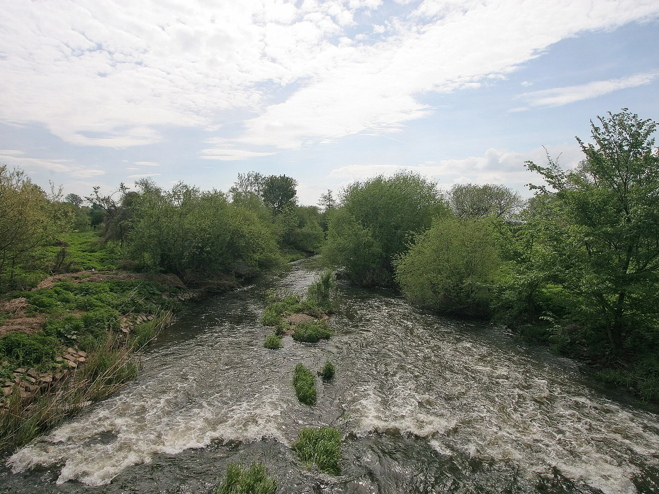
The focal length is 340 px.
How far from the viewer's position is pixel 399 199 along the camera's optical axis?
36.7m

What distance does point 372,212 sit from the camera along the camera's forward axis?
122ft

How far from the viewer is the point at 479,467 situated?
349 inches

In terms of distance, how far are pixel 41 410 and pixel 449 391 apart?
1312 centimetres

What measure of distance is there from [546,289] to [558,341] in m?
5.10

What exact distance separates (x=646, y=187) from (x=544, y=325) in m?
8.89

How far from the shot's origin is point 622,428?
408 inches

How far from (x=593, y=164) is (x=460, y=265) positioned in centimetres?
974

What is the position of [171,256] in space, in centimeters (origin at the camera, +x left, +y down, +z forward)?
(1265, 73, 2750)

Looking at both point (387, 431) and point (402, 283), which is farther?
point (402, 283)

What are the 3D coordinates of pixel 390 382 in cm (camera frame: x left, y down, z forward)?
(-238, 533, 1352)

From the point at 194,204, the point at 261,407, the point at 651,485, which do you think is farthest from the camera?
the point at 194,204

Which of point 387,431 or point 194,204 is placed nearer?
point 387,431

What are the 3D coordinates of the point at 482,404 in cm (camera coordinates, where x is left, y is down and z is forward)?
(-525, 540, 1177)

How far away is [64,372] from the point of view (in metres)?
12.2

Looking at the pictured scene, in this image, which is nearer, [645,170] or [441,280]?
[645,170]

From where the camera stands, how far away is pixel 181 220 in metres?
27.6

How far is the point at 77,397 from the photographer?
35.4ft

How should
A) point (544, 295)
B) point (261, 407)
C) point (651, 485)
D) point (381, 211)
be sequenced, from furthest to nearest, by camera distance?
1. point (381, 211)
2. point (544, 295)
3. point (261, 407)
4. point (651, 485)

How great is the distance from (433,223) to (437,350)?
14.8m

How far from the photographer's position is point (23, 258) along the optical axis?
1901cm

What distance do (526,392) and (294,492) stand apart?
9272mm

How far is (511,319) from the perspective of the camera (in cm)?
2053
